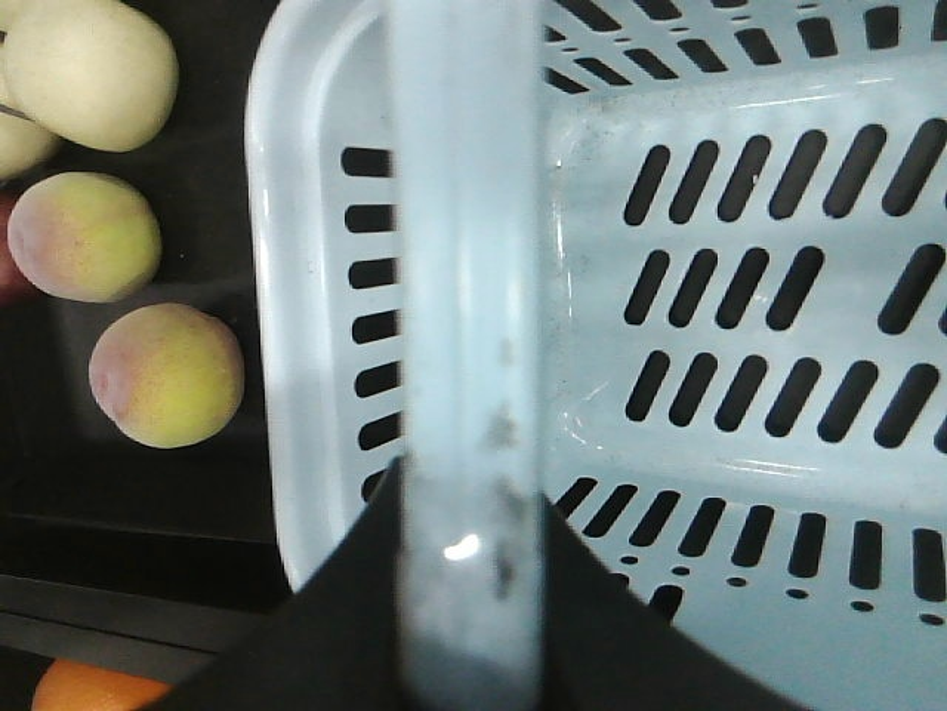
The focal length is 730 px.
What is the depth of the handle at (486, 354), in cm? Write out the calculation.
Actual span ≈ 1.3 cm
Opposite edges: (404, 356), (538, 353)
Span in the image = √((538 - 404)² + (356 - 353)²) = 134 px
Depth = focal length × actual span / span in the image = 730 × 1.3 / 134 = 7.1 cm
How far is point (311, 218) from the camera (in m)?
0.20
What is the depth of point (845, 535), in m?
0.24
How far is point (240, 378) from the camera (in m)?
0.42
